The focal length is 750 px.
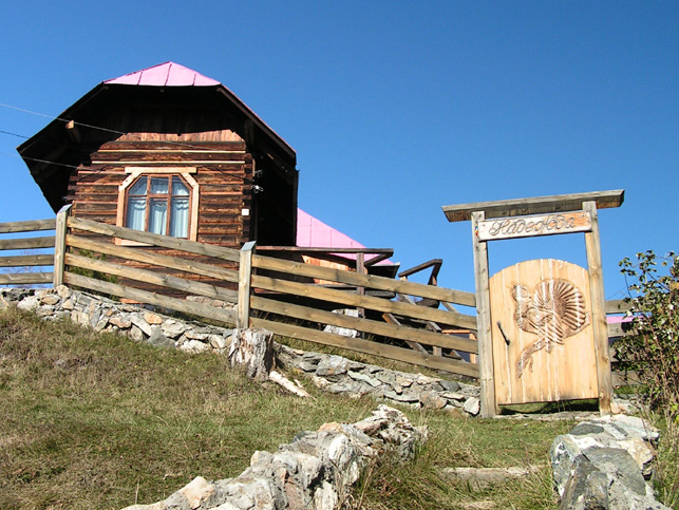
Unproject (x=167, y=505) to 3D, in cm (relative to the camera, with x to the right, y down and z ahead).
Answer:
(-99, 144, 430)

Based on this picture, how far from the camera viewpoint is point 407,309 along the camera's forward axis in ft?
35.5

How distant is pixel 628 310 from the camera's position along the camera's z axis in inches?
336

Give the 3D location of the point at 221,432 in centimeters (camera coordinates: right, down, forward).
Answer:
(-107, 160, 675)

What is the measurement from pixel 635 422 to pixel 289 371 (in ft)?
21.3

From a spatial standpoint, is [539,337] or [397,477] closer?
[397,477]

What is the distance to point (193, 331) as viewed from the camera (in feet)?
36.6

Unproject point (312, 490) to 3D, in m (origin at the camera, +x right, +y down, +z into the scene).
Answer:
(-0.18, 1.53, 4.89)

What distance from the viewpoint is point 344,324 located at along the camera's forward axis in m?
11.1

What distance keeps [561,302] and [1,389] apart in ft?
22.1

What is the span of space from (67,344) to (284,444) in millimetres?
5344

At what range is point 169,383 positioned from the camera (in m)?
9.27

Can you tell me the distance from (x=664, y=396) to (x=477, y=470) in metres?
2.26

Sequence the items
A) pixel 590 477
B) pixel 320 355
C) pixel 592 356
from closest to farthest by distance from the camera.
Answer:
1. pixel 590 477
2. pixel 592 356
3. pixel 320 355

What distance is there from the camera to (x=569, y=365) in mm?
9243

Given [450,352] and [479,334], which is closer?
[479,334]

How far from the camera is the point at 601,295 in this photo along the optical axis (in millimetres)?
9278

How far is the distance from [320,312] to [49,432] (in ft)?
17.7

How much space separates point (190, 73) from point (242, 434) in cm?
1139

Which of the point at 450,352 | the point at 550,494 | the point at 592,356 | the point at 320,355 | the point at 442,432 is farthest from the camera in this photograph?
the point at 450,352

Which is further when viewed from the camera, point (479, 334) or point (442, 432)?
point (479, 334)

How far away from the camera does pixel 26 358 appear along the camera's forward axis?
963 centimetres

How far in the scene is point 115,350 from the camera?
10314 mm
